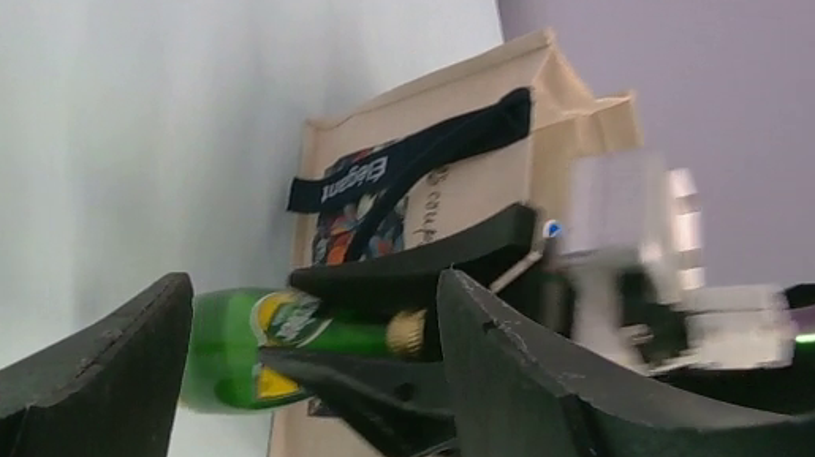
### how much left or right till im lined up with the green bottle
[1] left 4.4 centimetres
[2] right 4.4 centimetres
1

### How far ahead of the fingertips, in the direction they point, is the canvas bag @ x=317, y=454?
[1] 8.3 centimetres
[2] 5.0 centimetres
1

### How far does the green bottle lie from the point of view of this shot?
[1] 13.6 centimetres
[2] 30.0 centimetres
2

